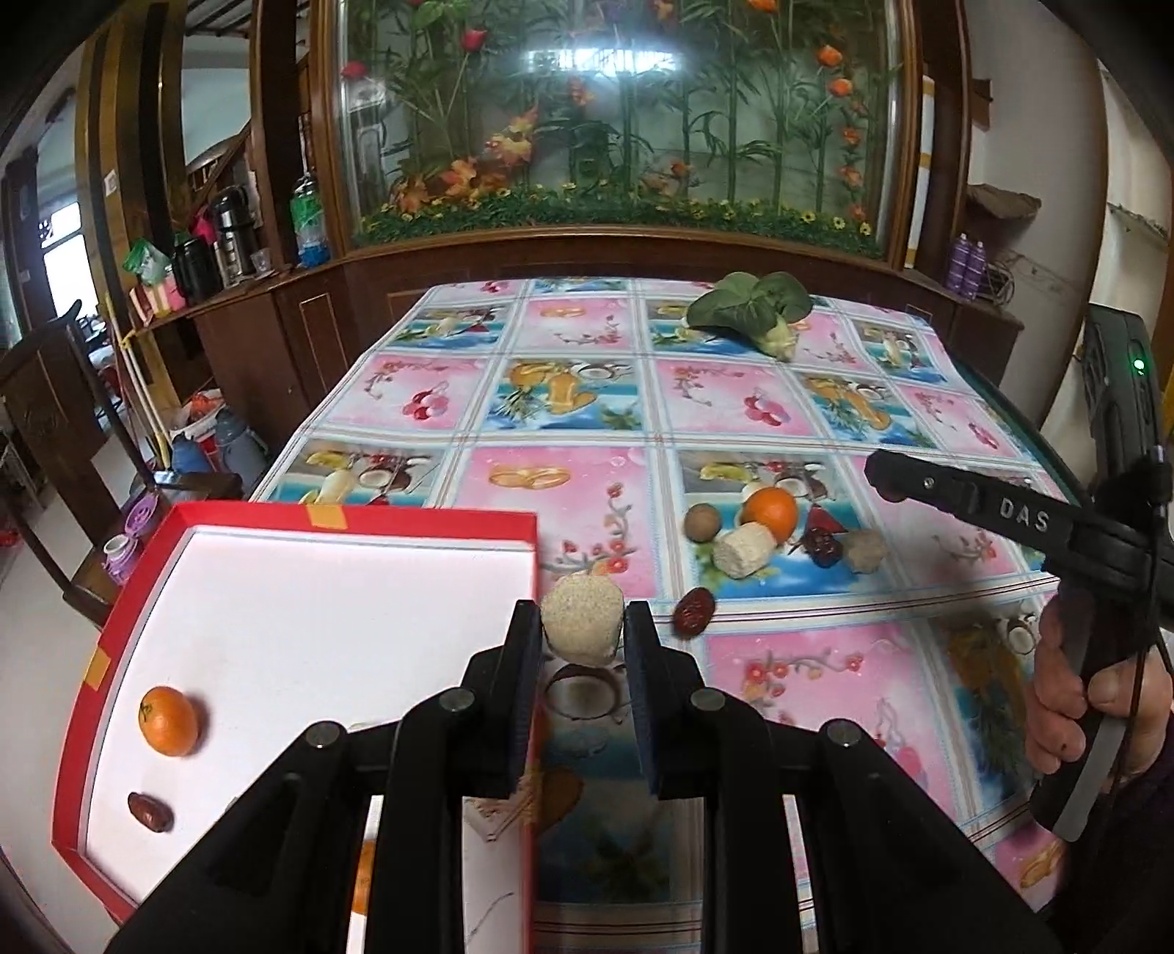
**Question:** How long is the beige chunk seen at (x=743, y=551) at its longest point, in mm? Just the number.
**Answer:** 35

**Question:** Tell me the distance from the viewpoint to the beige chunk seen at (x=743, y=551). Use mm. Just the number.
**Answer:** 223

